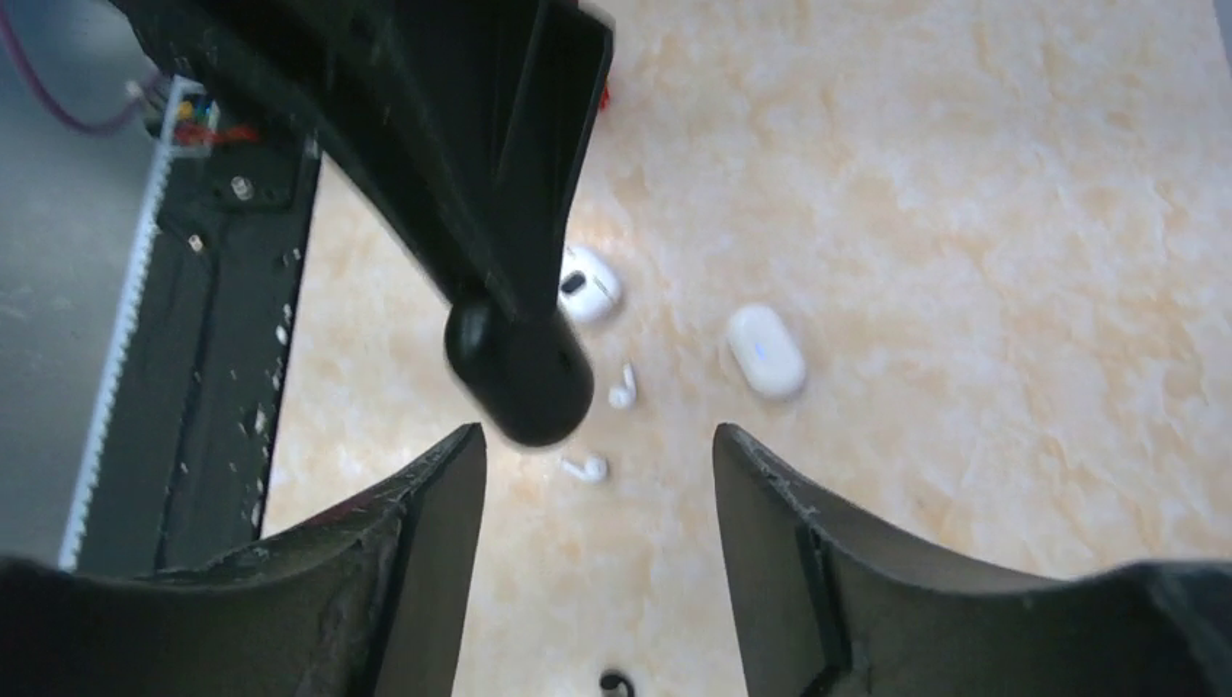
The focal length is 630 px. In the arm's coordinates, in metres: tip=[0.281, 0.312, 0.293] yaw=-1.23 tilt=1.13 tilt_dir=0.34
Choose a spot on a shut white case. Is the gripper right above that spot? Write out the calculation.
Shut white case: at (766, 350)
Going straight down, the gripper lands at: (610, 493)
Error right in the picture ~ 0.103 m
Error up in the picture ~ 0.091 m
Picture right, in the arm's axes = (cos(yaw), sin(yaw)) = (cos(-1.23), sin(-1.23)) = (0.334, -0.942)
Picture up, in the arm's axes = (-sin(yaw), cos(yaw)) = (0.942, 0.334)
Move = error right * picture right + error up * picture up = 0.103 * (0.334, -0.942) + 0.091 * (0.942, 0.334) = (0.120, -0.067) m
Target = tip + move = (0.281, 0.312) + (0.120, -0.067) = (0.401, 0.245) m
Length of the move = sqrt(0.120**2 + (-0.067)**2) = 0.137 m
Lined up (within 0.02 m)? 0.137 >= 0.02, so no
